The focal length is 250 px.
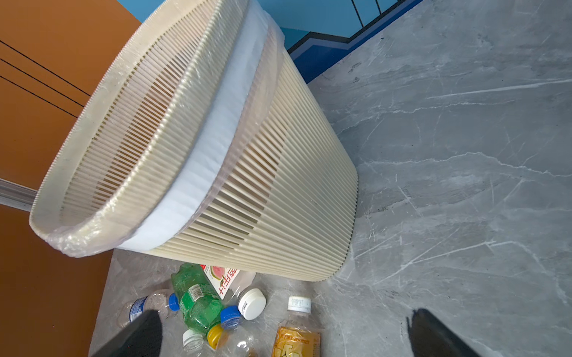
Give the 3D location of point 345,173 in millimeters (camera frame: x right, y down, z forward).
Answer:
(81, -6, 350)

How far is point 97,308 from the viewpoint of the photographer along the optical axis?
73.4cm

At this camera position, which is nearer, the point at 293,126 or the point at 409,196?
the point at 293,126

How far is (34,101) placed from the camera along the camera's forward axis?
0.520 metres

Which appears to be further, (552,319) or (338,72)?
(338,72)

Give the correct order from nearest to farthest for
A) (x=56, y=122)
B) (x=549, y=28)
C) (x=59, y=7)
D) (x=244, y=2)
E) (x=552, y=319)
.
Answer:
(x=244, y=2)
(x=552, y=319)
(x=549, y=28)
(x=59, y=7)
(x=56, y=122)

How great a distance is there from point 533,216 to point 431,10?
1.197 feet

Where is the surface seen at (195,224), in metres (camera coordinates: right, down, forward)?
(-0.062, 0.029, 0.171)

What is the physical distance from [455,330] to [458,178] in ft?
0.533

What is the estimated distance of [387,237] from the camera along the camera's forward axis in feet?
1.108

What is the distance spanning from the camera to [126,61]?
325 mm

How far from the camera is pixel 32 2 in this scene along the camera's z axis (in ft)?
1.314

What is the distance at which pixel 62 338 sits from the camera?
0.642 meters

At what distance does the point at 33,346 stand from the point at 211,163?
802 mm

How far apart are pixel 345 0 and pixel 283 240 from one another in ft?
1.469

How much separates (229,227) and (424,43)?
44.1 centimetres

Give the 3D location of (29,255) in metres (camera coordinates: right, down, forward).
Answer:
(-0.679, 0.191, 0.667)

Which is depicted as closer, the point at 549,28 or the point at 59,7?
the point at 549,28

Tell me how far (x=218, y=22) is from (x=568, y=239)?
0.352m

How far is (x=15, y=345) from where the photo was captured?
1.894 ft

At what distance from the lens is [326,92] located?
1.707ft

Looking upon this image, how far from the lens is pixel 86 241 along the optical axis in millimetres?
133

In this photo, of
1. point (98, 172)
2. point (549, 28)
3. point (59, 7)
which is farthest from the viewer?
point (59, 7)
